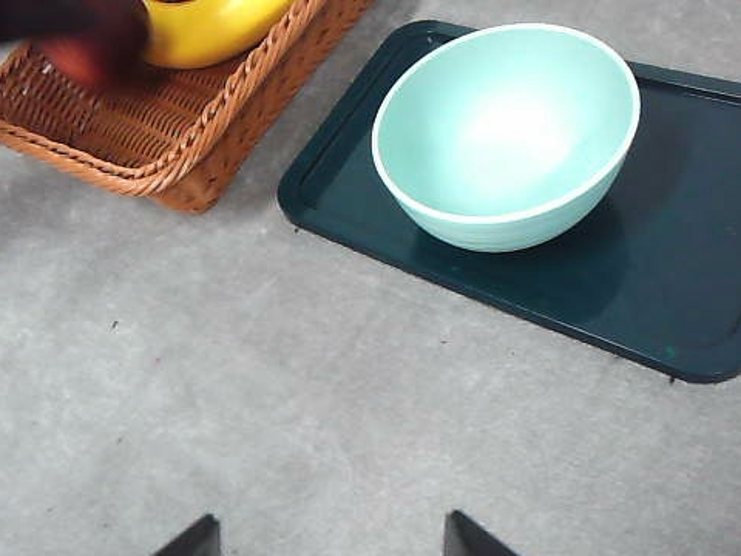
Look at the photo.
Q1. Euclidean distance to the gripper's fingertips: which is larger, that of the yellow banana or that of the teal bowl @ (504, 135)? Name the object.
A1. yellow banana

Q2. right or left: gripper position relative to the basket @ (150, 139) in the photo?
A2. right

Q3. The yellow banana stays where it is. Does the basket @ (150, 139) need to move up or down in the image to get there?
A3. up

